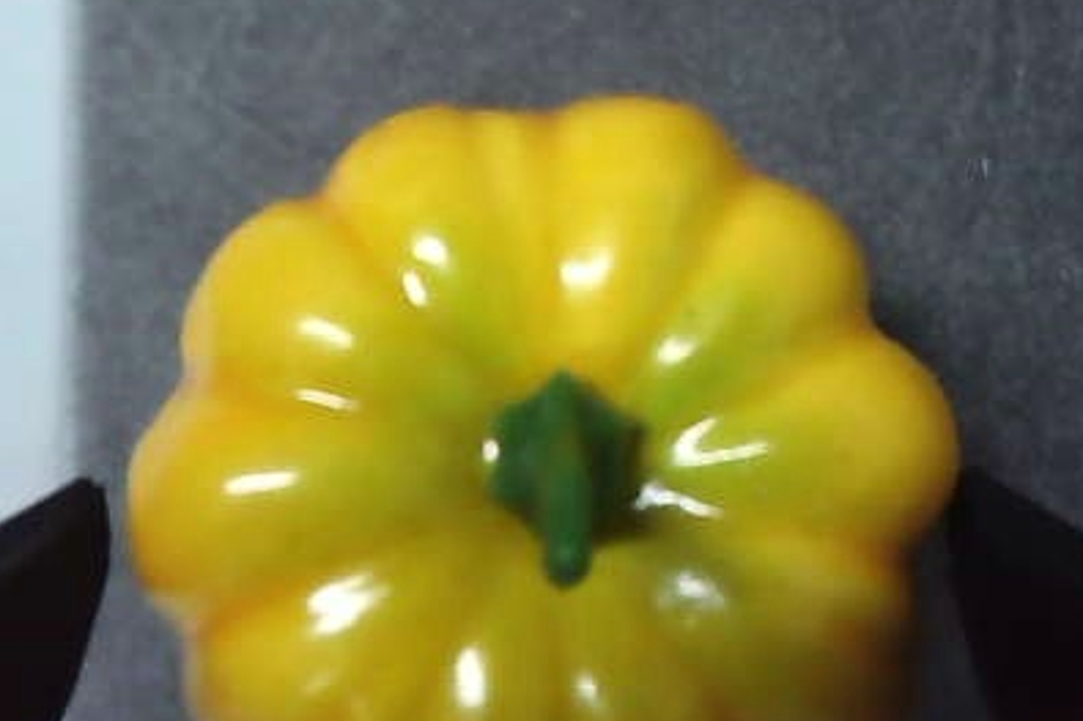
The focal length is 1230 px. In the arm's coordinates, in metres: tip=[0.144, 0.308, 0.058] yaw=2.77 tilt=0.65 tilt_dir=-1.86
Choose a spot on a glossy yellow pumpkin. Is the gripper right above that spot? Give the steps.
Glossy yellow pumpkin: at (533, 486)
Spot straight below the gripper: (536, 517)
Offset right in the picture ≈ 0.001 m
Offset up in the picture ≈ 0.001 m
Picture right, in the arm's axes = (cos(yaw), sin(yaw)) = (cos(2.77), sin(2.77)) = (-0.932, 0.363)
Picture up, in the arm's axes = (-sin(yaw), cos(yaw)) = (-0.363, -0.932)
Move = offset right · picture right + offset up · picture up = 0.001 · (-0.932, 0.363) + 0.001 · (-0.363, -0.932) = (-0.001, -0.001) m
Target = tip + move = (0.144, 0.308) + (-0.001, -0.001) = (0.143, 0.307) m
Length of the move = √((-0.001)² + (-0.001)²) = 0.001 m
Lined up (within 0.02 m)? 0.001 < 0.02, so yes
